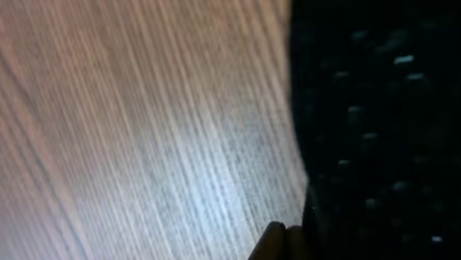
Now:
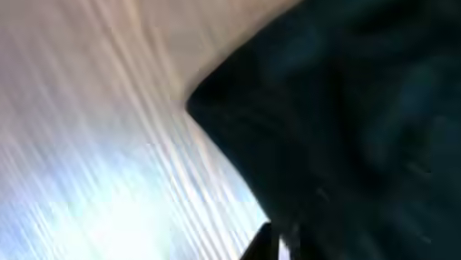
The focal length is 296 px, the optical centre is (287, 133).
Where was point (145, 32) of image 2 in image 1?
out of view
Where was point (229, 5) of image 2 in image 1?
out of view
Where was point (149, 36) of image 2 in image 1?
out of view
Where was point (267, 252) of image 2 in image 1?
on the gripper
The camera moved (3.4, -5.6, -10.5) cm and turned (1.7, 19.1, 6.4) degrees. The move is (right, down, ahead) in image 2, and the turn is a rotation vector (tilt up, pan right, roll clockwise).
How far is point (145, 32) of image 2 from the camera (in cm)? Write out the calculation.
Match in image 1: out of view, so can't triangulate
Depth ~ 19.6 cm
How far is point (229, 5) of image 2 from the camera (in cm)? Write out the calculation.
Match in image 1: out of view, so can't triangulate
Depth ~ 19.7 cm
